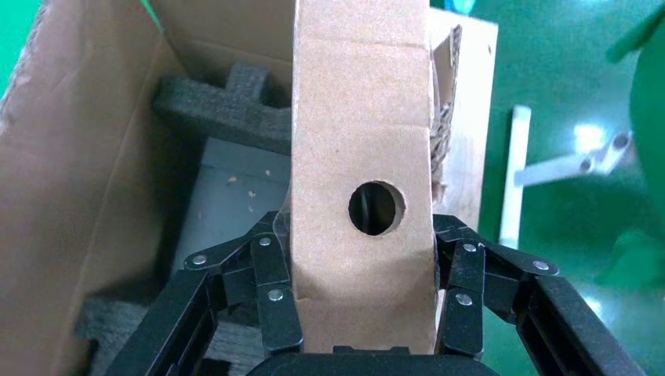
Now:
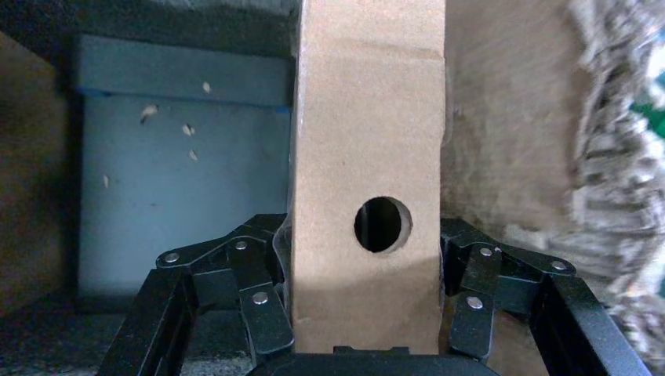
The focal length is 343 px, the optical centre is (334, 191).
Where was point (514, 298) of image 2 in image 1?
on the gripper
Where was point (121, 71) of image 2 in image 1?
[224, 157]
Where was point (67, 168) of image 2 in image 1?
[180, 205]
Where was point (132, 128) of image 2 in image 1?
[221, 187]
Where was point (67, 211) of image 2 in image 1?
[174, 229]
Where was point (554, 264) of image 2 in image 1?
on the gripper
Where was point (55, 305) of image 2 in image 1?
[155, 284]
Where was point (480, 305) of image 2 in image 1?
on the gripper
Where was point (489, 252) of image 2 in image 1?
on the gripper
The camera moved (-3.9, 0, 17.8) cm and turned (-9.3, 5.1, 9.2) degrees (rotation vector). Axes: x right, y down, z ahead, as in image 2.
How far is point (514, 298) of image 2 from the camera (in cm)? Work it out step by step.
Same point in image 1: it moves with the camera, so can't triangulate
Estimated depth ≈ 10.8 cm
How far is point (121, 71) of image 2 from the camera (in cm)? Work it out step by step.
Same point in image 1: (224, 157)
Lens distortion: small
Corrected for the turn = (224, 157) rotated by (9.3, -5.1, -9.2) degrees = (177, 119)
Shift in x = 177 − 121 = 56 px
Pixels from centre = 177 − 334 = -157 px
Depth = (focal length × move right − pixels from centre × move ahead) ÷ shift = (343 × (-3.9) − (-157) × 17.8) ÷ 56 = (-1337.7 − (-2794.6)) ÷ 56 = 1456.9 ÷ 56 = 26.0 cm
